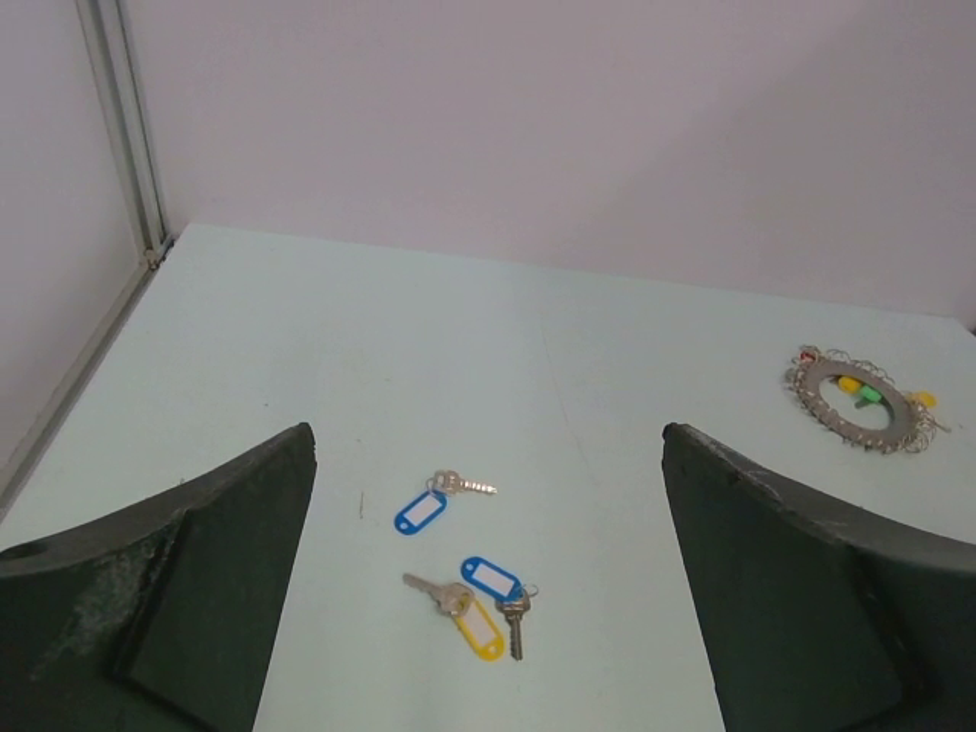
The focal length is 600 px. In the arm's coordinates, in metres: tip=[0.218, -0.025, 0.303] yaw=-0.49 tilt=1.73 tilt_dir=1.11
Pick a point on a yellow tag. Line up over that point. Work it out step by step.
Yellow tag: at (476, 624)
Going straight down, the gripper lands: below the picture
Error right in the picture ≈ 0.041 m
Error up in the picture ≈ 0.098 m
Picture right, in the arm's axes = (cos(yaw), sin(yaw)) = (cos(-0.49), sin(-0.49)) = (0.882, -0.471)
Picture up, in the arm's axes = (-sin(yaw), cos(yaw)) = (0.471, 0.882)
Move = error right × picture right + error up × picture up = 0.041 × (0.882, -0.471) + 0.098 × (0.471, 0.882) = (0.082, 0.067) m
New position = tip + move = (0.218, -0.025) + (0.082, 0.067) = (0.300, 0.042) m
Distance to move = √(0.082² + 0.067²) = 0.106 m
Lined up already (within 0.02 m)? 0.106 ≥ 0.02, so no
